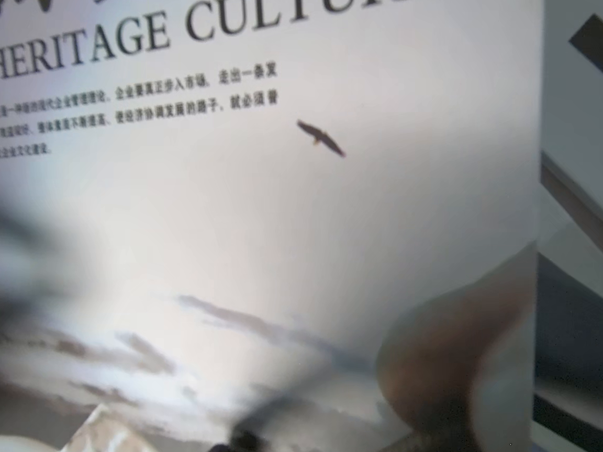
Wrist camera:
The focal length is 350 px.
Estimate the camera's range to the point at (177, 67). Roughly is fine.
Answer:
9 cm
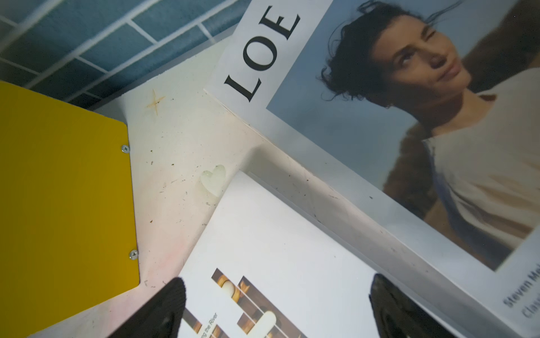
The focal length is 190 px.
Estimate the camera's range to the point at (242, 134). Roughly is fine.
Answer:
21 cm
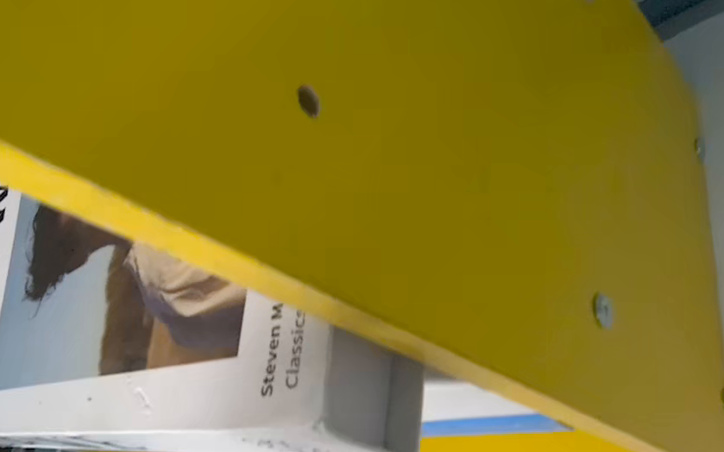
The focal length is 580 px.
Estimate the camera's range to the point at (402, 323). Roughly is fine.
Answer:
13 cm
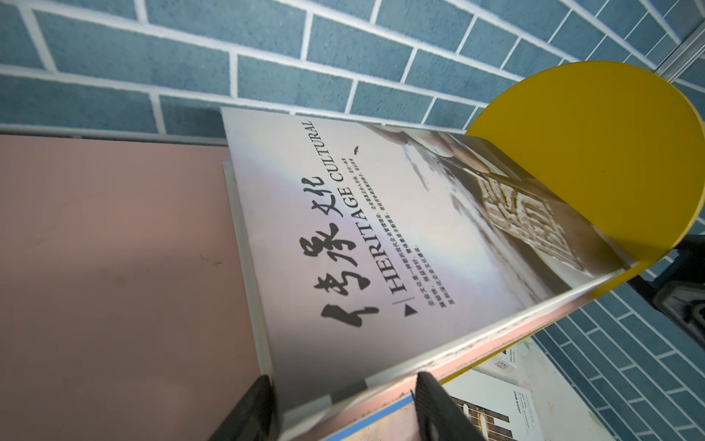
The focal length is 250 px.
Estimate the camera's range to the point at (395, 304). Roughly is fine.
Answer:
10 cm
